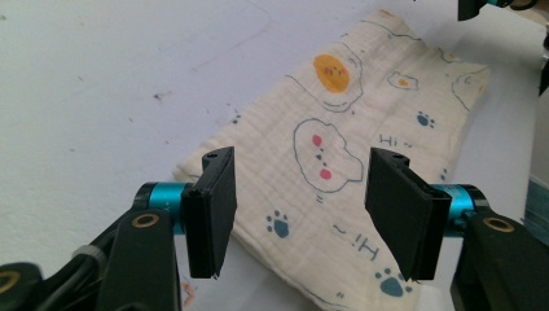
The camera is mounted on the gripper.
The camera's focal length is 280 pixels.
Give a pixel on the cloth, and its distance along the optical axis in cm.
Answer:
(337, 149), 20.6 cm
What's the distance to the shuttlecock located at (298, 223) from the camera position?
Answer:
Not in frame
